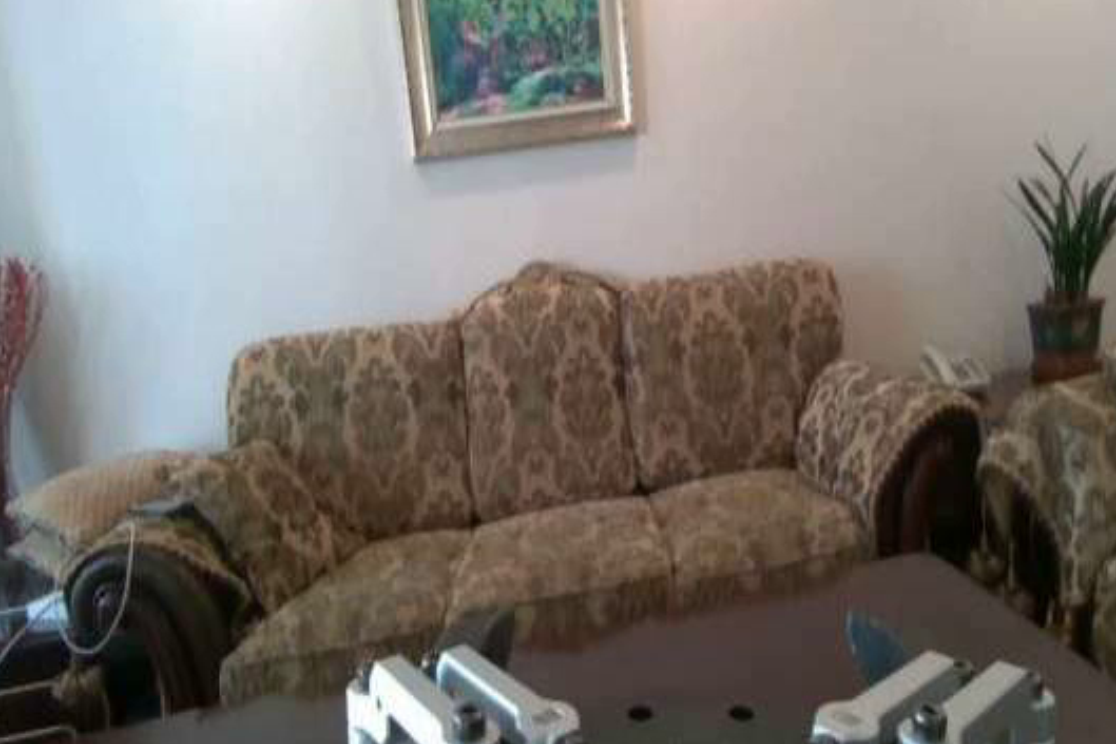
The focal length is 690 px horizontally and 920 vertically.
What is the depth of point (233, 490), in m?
1.816
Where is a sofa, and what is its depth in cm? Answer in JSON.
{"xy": [570, 475], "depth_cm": 227.5}
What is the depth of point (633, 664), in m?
1.200
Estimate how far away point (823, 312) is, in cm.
237.0
